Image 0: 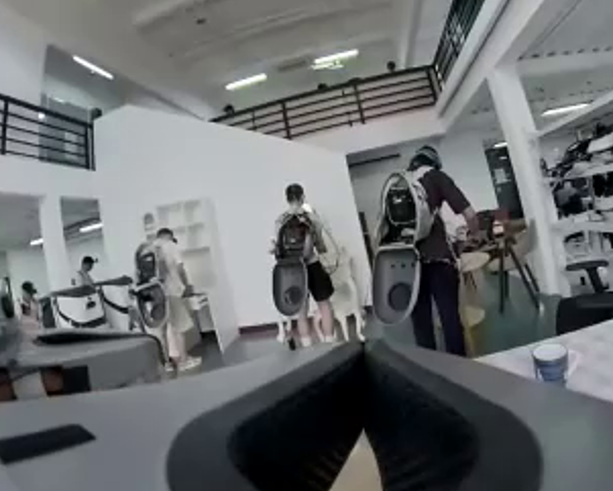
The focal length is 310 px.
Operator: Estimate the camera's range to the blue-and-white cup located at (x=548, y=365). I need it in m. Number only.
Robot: 0.50
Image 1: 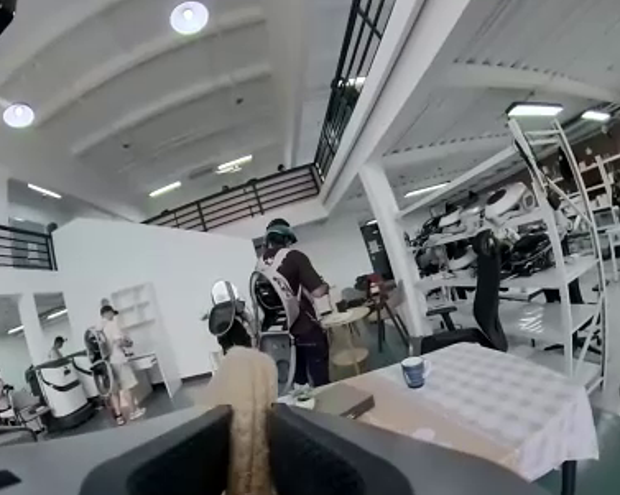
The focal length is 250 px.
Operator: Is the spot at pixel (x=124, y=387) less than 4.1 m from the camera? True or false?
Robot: true
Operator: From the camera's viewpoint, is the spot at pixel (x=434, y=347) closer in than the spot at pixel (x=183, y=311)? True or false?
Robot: true
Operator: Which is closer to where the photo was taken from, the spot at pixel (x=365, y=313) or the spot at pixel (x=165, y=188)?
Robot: spot at pixel (x=365, y=313)
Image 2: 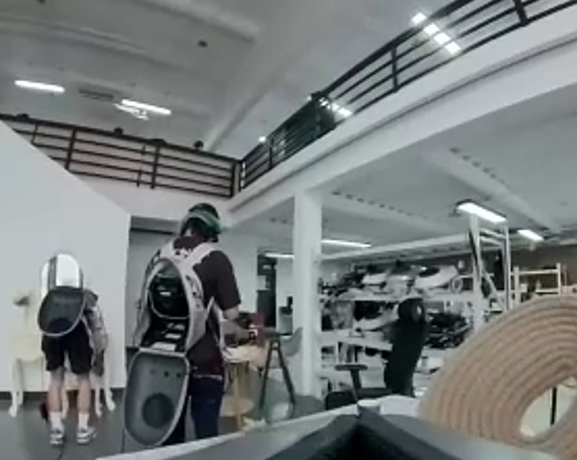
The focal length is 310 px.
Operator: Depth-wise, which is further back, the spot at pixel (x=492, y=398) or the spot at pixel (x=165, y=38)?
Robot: spot at pixel (x=165, y=38)
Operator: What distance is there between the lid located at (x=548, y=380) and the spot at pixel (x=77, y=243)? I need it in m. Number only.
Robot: 3.86
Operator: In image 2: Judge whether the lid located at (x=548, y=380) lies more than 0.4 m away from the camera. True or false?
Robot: false
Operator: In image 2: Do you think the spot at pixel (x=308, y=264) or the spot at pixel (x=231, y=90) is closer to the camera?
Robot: spot at pixel (x=308, y=264)
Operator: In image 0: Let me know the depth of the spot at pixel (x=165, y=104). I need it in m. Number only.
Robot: 7.02
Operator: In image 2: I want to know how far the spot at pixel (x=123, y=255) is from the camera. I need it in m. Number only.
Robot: 3.43
